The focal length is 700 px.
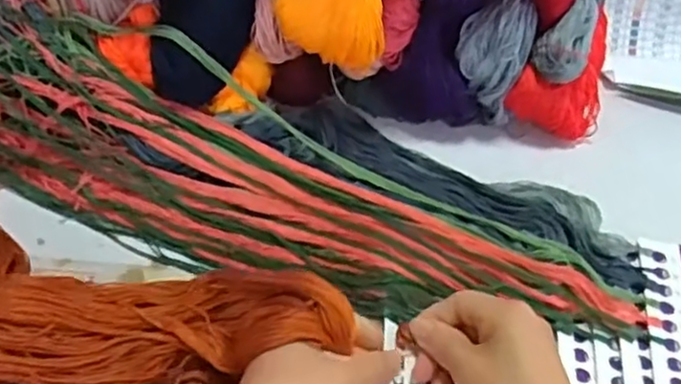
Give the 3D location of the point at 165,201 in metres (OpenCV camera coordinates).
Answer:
(-0.126, 0.007, 0.510)

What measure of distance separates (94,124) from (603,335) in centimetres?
38.8

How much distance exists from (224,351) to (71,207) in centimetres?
19.2

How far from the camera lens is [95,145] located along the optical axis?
521 mm

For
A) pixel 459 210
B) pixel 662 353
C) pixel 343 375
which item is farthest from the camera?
pixel 459 210

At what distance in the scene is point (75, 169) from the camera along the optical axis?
0.522 meters

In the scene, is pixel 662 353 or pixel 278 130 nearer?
pixel 662 353

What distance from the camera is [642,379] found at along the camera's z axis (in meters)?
0.439

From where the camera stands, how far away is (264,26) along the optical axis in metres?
0.501

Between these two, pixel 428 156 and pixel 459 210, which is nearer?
pixel 459 210

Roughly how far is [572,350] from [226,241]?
0.245 m

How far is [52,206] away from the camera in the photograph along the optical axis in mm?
517

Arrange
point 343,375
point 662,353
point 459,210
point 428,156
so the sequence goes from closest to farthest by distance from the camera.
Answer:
point 343,375
point 662,353
point 459,210
point 428,156

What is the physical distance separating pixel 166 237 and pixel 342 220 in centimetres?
12.7

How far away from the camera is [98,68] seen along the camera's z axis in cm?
52.7

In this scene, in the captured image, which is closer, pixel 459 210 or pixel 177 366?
pixel 177 366

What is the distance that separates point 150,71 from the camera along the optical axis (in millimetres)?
529

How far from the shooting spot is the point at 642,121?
581mm

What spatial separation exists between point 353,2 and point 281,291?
0.655ft

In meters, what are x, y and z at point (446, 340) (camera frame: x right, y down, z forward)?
(0.062, 0.087, 0.409)

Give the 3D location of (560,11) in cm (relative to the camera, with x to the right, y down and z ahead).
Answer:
(16.6, -13.5, 51.5)

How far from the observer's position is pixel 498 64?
51.8cm

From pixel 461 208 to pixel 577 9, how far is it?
0.578ft
